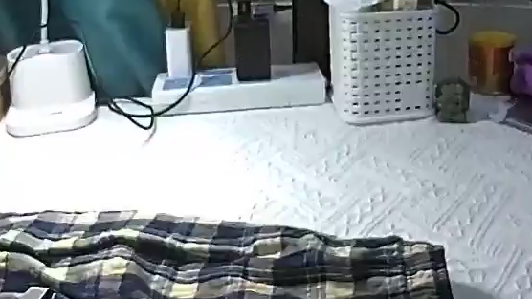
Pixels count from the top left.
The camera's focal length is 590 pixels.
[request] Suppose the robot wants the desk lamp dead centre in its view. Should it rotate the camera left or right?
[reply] left
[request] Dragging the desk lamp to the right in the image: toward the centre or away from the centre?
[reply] toward the centre
